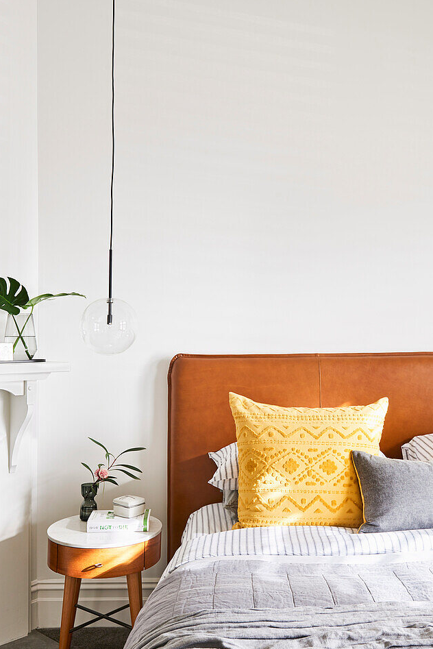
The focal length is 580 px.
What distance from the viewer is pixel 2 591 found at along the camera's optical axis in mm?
2507

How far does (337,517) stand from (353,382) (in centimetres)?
76

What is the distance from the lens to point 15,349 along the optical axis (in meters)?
2.58

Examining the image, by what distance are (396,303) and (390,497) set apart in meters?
1.09

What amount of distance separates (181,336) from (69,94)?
1.24 metres

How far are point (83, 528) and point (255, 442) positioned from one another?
2.63 ft

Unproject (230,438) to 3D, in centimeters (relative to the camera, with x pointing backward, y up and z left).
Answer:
(-261, -52, -6)

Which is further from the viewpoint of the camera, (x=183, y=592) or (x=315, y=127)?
(x=315, y=127)

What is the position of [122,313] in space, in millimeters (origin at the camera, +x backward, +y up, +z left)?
(-2122, 39, 343)

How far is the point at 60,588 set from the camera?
2.66 meters

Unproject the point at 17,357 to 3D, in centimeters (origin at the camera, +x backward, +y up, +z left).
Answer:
(-259, -15, 88)

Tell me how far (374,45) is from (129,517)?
2407 millimetres

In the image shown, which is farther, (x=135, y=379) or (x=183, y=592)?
(x=135, y=379)

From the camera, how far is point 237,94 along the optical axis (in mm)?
2771

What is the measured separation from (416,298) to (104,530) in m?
1.74

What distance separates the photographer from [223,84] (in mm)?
2771

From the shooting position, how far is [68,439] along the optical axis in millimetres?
2720

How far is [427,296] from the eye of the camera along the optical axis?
2.75 m

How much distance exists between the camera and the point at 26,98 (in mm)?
2716

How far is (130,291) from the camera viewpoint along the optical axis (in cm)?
273

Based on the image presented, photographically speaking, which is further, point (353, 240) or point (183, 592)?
point (353, 240)
